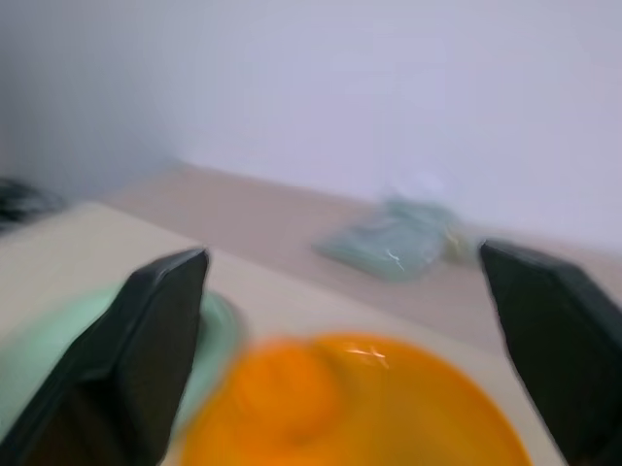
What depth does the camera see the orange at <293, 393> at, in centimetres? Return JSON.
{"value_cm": 26.8}
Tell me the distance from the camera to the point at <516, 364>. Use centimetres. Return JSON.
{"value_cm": 8.3}
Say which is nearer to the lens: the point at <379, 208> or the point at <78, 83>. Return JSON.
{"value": "point at <379, 208>"}
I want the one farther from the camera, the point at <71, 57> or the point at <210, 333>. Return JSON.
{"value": "point at <71, 57>"}
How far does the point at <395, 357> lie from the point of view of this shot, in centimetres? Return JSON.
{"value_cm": 27.7}
